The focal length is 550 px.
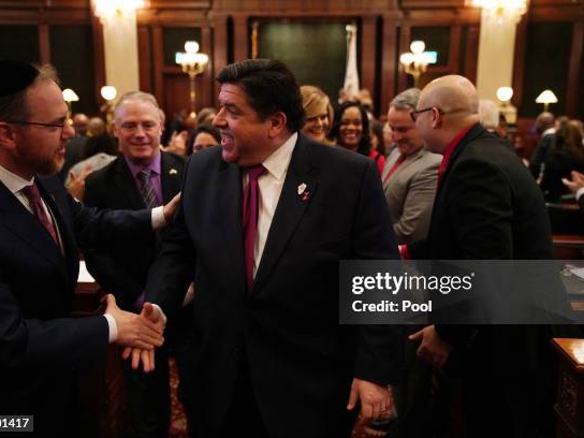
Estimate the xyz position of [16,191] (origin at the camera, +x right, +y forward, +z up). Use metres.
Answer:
(-0.82, 1.64, 0.08)

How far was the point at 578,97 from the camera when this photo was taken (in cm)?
1146

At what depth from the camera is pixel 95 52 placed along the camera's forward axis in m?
11.9

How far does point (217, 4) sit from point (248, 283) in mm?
11115

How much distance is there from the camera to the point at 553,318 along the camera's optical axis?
219cm

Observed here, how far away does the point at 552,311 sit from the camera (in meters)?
2.19

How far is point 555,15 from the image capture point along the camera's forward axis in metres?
11.5

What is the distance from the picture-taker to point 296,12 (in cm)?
1158

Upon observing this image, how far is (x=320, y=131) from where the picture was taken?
3033mm

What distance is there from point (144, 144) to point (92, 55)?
10.6 metres

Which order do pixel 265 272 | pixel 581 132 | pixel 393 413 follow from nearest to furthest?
pixel 265 272 → pixel 393 413 → pixel 581 132

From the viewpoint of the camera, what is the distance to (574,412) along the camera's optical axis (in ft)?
5.84

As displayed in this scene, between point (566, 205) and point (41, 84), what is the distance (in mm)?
4436

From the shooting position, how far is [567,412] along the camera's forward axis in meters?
1.84

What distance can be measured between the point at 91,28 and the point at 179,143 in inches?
318

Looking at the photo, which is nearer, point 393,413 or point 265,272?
point 265,272

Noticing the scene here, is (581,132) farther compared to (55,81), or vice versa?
(581,132)

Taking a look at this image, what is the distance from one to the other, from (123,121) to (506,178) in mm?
1708

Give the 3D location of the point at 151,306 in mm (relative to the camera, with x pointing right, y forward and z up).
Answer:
(-440, 1732, -275)

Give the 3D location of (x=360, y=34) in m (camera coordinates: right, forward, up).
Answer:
(1.46, 11.92, 3.94)

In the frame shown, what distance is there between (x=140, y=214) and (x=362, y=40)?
1053cm

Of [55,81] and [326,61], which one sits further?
[326,61]

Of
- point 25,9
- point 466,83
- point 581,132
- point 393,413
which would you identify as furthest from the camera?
point 25,9
